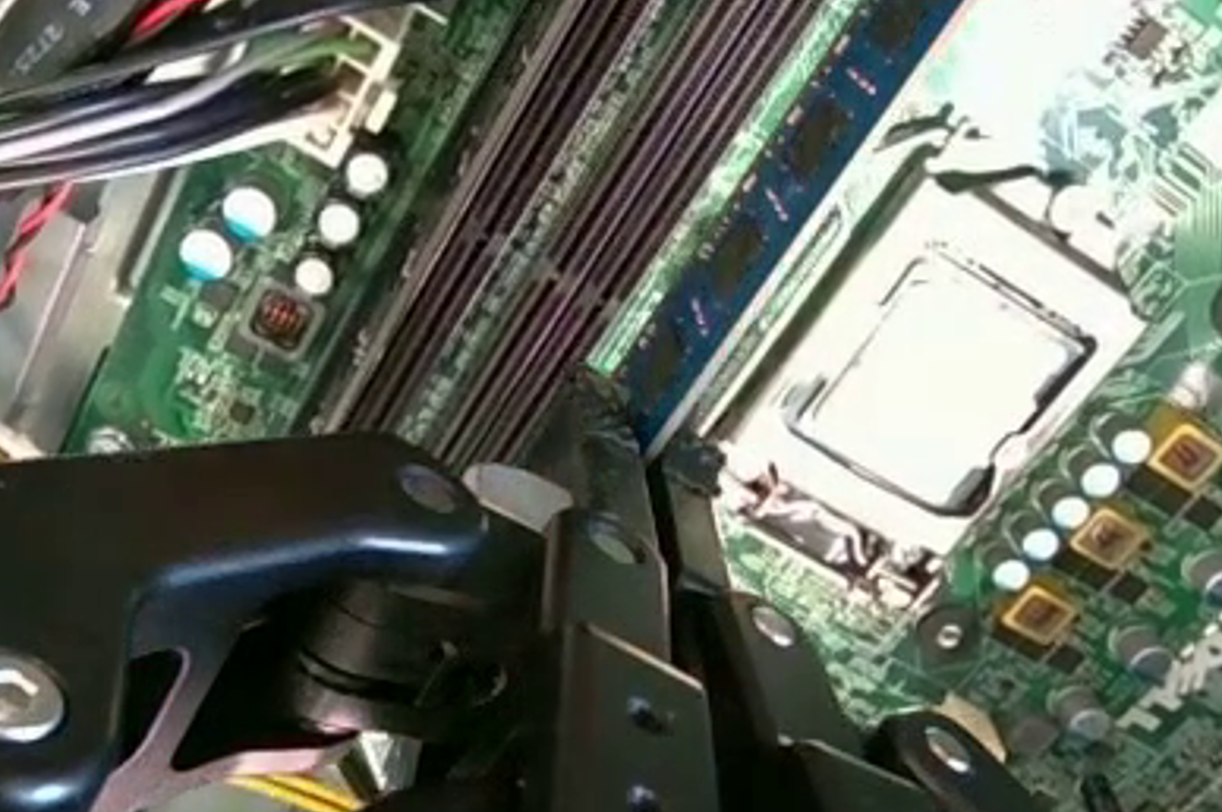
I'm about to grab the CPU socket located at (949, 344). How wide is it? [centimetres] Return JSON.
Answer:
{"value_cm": 5.5}
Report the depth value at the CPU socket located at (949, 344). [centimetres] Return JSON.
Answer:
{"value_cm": 19.7}
